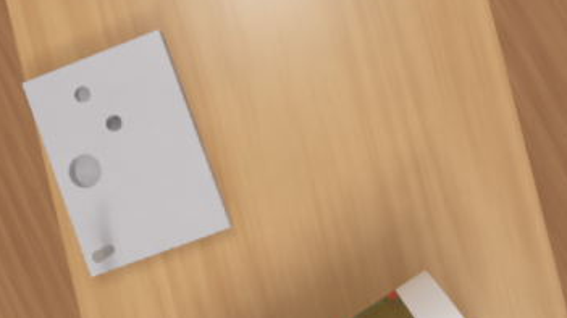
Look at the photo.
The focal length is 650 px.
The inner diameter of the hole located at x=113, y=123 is 0.8 cm.
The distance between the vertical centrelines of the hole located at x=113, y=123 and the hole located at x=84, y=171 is 2.7 cm.
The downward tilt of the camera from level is 88 deg.
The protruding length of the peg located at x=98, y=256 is 1.7 cm.
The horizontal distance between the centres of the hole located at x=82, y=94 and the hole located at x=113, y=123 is 2.0 cm.
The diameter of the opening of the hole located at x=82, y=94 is 0.8 cm.
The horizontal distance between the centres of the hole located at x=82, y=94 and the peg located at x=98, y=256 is 7.4 cm.
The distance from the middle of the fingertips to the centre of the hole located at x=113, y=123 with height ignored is 9.1 cm.
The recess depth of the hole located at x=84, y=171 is 1.0 cm.
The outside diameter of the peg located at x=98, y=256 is 0.6 cm.
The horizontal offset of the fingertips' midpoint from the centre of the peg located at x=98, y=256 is 7.3 cm.
